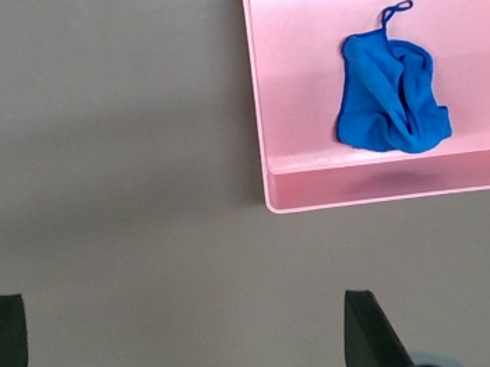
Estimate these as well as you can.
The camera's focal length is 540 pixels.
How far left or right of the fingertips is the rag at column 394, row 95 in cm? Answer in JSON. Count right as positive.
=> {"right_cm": 19.5}
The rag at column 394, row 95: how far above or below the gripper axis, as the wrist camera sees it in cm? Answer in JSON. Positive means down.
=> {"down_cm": -2.4}
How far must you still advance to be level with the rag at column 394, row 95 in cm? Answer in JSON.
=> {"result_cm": 40.2}
